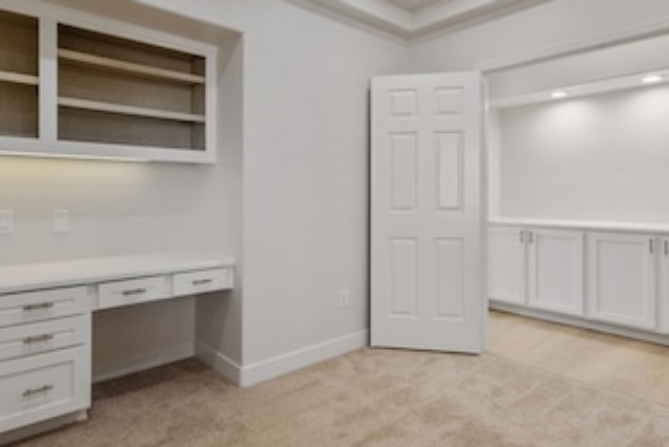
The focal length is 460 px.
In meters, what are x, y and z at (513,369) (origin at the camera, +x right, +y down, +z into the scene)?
(1.23, 1.00, 3.31)

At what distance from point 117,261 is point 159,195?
562 mm

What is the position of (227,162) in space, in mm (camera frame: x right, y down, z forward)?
(-733, -428, 3055)

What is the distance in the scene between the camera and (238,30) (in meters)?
2.84

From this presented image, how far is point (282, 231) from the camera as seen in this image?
319 centimetres

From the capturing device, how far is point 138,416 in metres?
2.59

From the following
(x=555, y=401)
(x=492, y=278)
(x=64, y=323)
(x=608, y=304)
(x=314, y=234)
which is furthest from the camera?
(x=492, y=278)

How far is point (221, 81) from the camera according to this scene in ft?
10.1

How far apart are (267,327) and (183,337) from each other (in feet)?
2.43

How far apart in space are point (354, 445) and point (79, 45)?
2.80 m

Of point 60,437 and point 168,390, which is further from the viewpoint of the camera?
point 168,390

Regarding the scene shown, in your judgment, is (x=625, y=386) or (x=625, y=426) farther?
(x=625, y=386)

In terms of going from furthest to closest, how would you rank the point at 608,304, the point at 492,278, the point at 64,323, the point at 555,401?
1. the point at 492,278
2. the point at 608,304
3. the point at 555,401
4. the point at 64,323

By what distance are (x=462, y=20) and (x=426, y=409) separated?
291 centimetres

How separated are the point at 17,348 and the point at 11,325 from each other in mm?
121

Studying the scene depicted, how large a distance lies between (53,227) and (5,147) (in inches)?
25.2

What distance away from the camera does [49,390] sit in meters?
2.31

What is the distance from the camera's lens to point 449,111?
3.54 metres

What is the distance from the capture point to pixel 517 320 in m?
4.61

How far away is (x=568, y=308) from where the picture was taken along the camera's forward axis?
4392mm

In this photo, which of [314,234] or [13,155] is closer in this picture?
[13,155]

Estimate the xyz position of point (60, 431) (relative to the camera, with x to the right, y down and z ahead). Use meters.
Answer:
(-1.44, 1.07, 2.42)

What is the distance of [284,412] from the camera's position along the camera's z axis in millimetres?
2661
